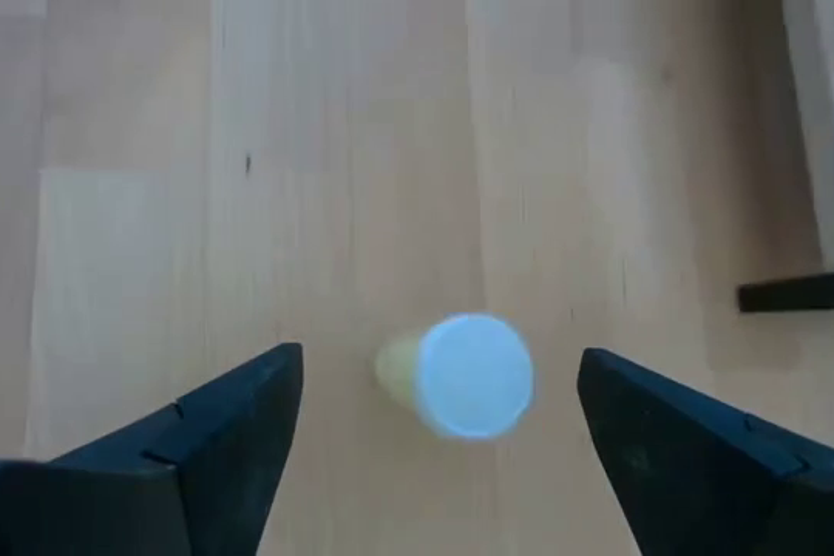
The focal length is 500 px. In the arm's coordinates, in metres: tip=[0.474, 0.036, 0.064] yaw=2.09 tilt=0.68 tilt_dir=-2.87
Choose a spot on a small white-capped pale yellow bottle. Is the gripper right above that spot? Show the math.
Small white-capped pale yellow bottle: at (464, 376)
Going straight down, the gripper lands at: (443, 368)
Gap right in the picture ≈ 0.005 m
Gap up in the picture ≈ -0.002 m
Picture right, in the arm's axes = (cos(yaw), sin(yaw)) = (cos(2.09), sin(2.09)) = (-0.496, 0.868)
Picture up, in the arm's axes = (-sin(yaw), cos(yaw)) = (-0.868, -0.496)
Move = gap right * picture right + gap up * picture up = 0.005 * (-0.496, 0.868) + (-0.002) * (-0.868, -0.496) = (-0.001, 0.005) m
Goal = tip + move = (0.474, 0.036) + (-0.001, 0.005) = (0.473, 0.041) m
Length of the move = sqrt((-0.001)^2 + 0.005^2) = 0.005 m
Lined up (within 0.02 m)? 0.005 < 0.02, so yes
